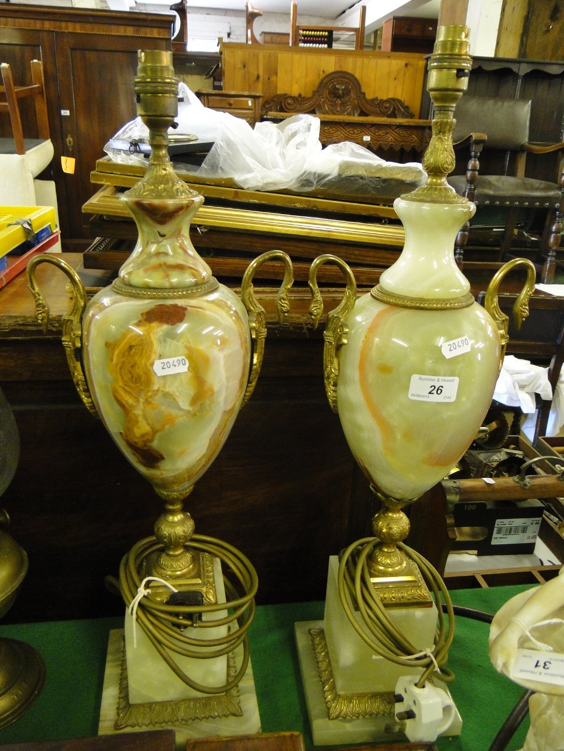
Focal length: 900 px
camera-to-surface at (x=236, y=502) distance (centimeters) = 92.6
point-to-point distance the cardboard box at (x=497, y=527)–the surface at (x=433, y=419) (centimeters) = 38.2
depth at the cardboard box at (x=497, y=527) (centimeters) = 103.7
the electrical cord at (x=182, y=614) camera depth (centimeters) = 77.2
